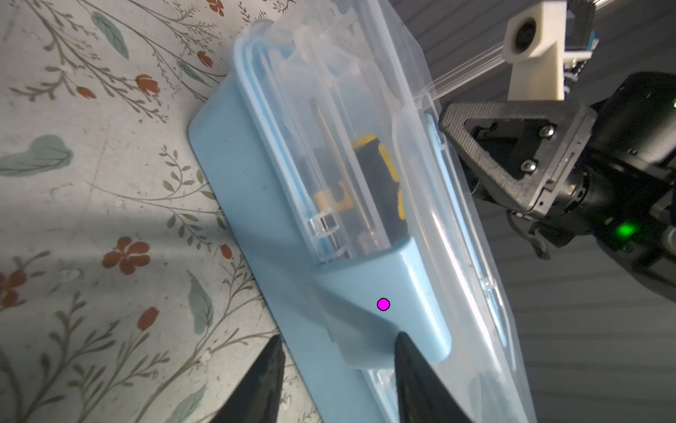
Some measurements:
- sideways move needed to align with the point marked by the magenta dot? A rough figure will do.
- 2 cm to the right
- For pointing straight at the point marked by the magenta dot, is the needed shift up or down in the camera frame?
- Up
